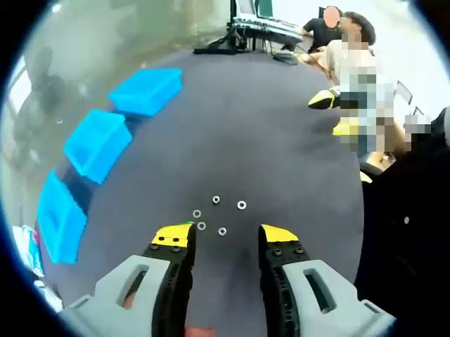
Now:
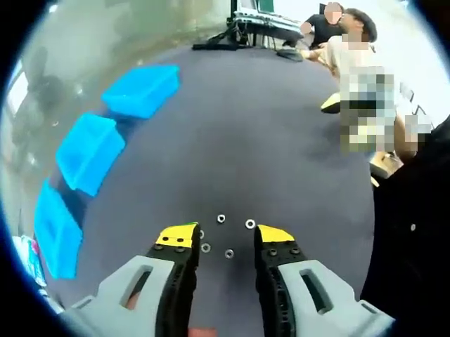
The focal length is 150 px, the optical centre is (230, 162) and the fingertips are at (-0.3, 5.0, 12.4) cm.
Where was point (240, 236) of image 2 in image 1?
[238, 229]
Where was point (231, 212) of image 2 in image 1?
[229, 205]
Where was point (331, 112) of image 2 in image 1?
[319, 108]
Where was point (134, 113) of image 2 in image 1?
[140, 111]
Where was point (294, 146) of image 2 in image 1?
[287, 143]
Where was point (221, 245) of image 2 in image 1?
[220, 237]
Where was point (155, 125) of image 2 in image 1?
[159, 123]
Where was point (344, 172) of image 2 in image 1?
[335, 167]
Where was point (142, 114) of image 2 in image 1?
[147, 113]
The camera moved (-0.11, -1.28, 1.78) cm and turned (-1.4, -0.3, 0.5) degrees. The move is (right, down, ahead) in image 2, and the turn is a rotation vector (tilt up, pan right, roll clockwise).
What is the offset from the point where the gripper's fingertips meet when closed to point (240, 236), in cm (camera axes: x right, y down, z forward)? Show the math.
Match in image 1: (238, 229)
Lens distortion: too large to triangulate
Depth by eye: about 14.1 cm
Right of the camera: about 1.1 cm
Down from the camera: about 7.7 cm
From the fingertips = (right, down, depth) - fingertips = (1.1, 7.7, 14.1) - (-0.3, 5.0, 12.4) = (1.4, 2.7, 1.7) cm
Between the fingers? no
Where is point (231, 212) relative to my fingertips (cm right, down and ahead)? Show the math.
Match in image 1: (229, 205)
Lens distortion: too large to triangulate
Depth by eye: about 15.5 cm
Right of the camera: about 0.1 cm
Down from the camera: about 5.4 cm
From the fingertips = (right, down, depth) - fingertips = (0.1, 5.4, 15.5) - (-0.3, 5.0, 12.4) = (0.4, 0.4, 3.1) cm
Between the fingers? no
